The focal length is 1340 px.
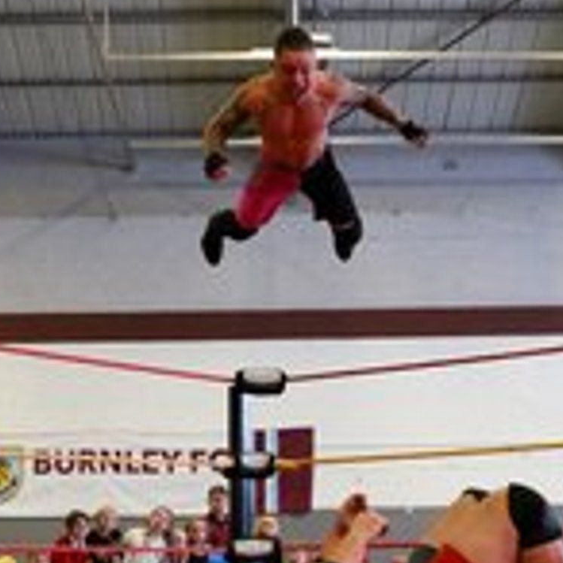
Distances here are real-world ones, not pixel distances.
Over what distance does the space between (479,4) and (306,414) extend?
3.15 metres

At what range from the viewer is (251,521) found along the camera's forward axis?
144 inches

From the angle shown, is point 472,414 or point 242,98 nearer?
point 242,98

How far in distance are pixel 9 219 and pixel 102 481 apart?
227 cm

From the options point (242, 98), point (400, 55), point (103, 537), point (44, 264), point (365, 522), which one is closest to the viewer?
point (365, 522)

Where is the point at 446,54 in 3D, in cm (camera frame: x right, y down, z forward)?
(110, -152, 900)

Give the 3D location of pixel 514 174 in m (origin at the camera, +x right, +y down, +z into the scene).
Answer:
(1.83, -0.84, 10.56)

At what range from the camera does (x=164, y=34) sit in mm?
9355

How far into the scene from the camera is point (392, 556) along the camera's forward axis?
9317 mm

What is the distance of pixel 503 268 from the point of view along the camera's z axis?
1031 cm

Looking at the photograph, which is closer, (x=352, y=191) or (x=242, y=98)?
(x=242, y=98)

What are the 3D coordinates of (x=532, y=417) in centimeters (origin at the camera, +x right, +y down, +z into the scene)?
(184, 100, 978)

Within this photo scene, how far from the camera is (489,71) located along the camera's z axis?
9804 mm

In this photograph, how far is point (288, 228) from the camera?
10.4 metres

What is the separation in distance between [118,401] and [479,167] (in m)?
3.37

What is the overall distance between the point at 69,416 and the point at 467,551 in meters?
7.64

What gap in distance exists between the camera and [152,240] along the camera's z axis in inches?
408

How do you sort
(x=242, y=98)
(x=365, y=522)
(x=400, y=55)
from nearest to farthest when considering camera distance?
(x=365, y=522) < (x=242, y=98) < (x=400, y=55)

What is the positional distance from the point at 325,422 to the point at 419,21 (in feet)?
9.67

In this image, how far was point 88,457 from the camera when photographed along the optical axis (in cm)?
389

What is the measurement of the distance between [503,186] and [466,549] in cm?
836

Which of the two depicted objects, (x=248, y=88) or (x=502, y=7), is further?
(x=502, y=7)

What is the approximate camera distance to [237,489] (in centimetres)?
363
